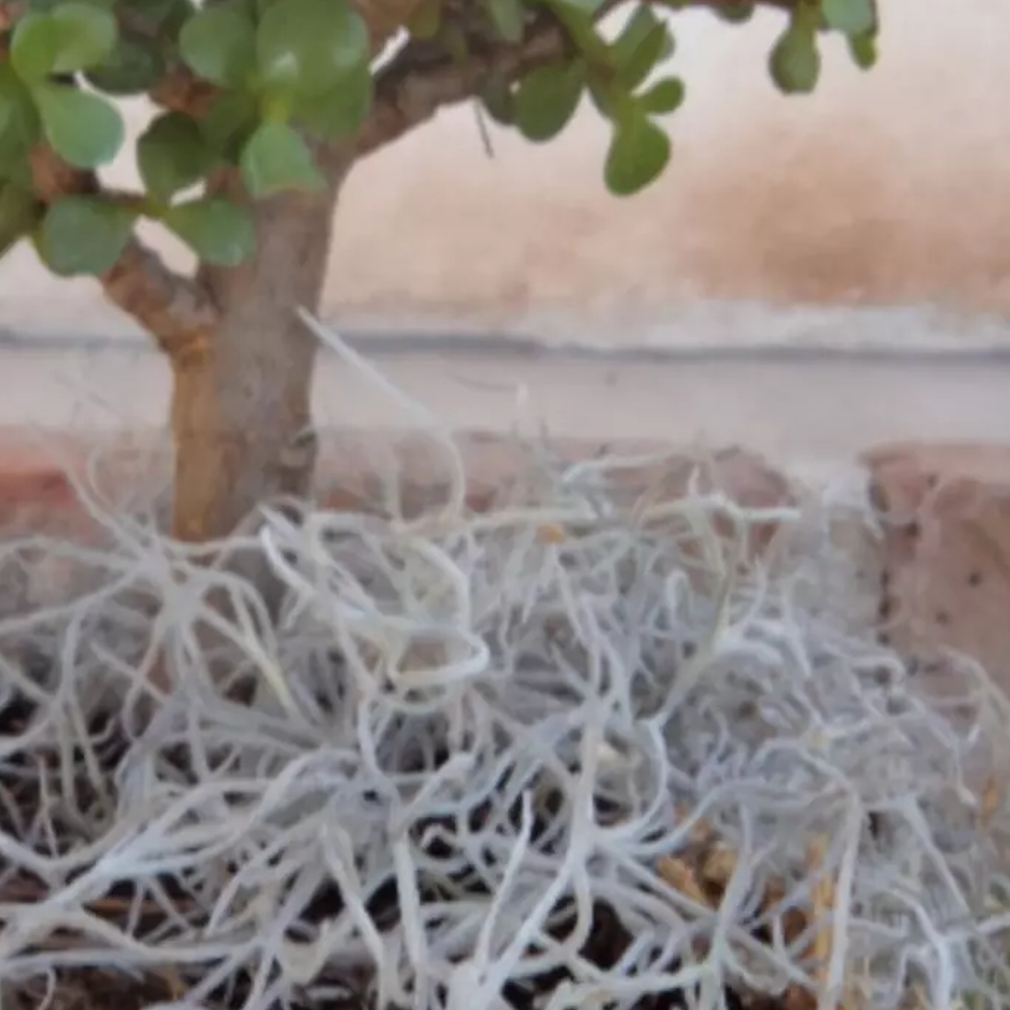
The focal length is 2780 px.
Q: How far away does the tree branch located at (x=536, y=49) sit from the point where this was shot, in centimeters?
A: Approx. 42.1 centimeters
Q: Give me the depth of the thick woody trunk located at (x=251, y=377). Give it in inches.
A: Approx. 17.1 inches
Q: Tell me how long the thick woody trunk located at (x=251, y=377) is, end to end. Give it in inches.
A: Approx. 2.2 inches
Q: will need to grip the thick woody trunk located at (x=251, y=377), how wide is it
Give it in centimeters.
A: Approx. 2.3 centimeters
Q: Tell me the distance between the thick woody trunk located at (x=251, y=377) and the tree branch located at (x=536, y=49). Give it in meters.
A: Approx. 0.068 meters
